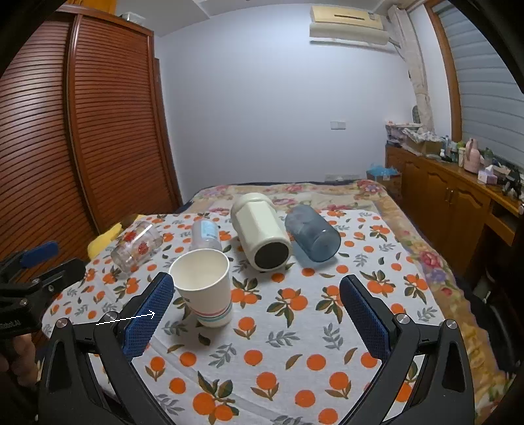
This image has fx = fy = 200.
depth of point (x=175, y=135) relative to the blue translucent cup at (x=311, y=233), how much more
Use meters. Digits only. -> 1.87
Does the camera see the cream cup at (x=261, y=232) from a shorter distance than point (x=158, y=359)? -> No
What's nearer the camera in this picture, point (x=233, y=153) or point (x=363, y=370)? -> point (x=363, y=370)
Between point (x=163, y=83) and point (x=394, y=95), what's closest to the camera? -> point (x=394, y=95)
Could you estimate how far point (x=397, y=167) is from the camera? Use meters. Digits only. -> 1.68
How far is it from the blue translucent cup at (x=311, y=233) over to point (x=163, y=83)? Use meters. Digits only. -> 2.58
